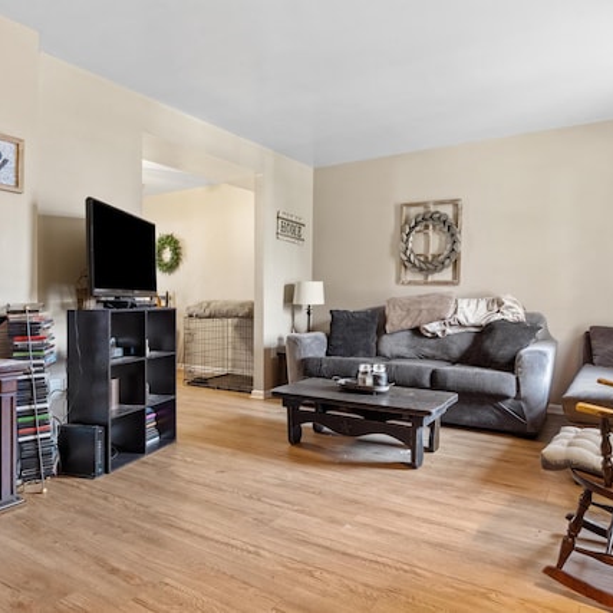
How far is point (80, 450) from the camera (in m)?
2.662
